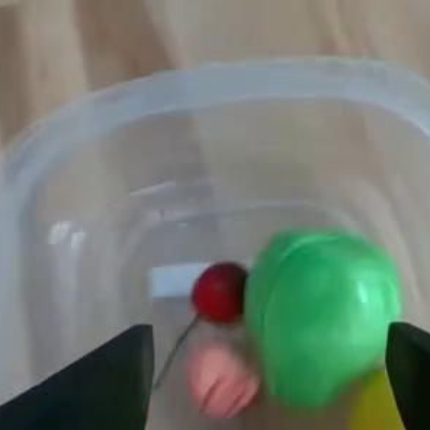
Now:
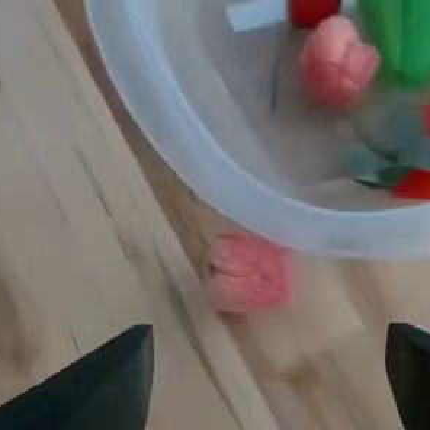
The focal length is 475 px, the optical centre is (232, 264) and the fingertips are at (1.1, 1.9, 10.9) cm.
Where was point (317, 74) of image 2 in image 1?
[191, 391]
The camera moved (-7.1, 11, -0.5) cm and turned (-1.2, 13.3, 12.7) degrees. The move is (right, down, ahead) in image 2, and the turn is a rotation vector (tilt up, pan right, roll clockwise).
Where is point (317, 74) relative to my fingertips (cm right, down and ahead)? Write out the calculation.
Match in image 1: (191, 391)
Lens distortion: small
With the camera's turn undone = (191, 391) rotated by (1.2, -13.3, -12.7) degrees = (107, 404)
Shift in y = 404 - 74 = 330 px
Pixels from centre = 404 - 264 = 140 px
Depth = (focal length · move down - pixels from centre · move ahead) / shift = (475 · 11 - 140 · (-0.5)) / 330 = (5225 - (-70)) / 330 = 5295 / 330 = 16.0 cm
Right of the camera = (x - centre x) · depth / focal length = (317 - 232) · 16.0 / 475 = 2.9 cm
Down from the camera = (y - centre y) · depth / focal length = (74 - 264) · 16.0 / 475 = -6.4 cm
From the fingertips = (right, down, depth) - fingertips = (2.9, -6.4, 16.0) - (1.1, 1.9, 10.9) = (1.8, -8.3, 5.1) cm
Between the fingers? no
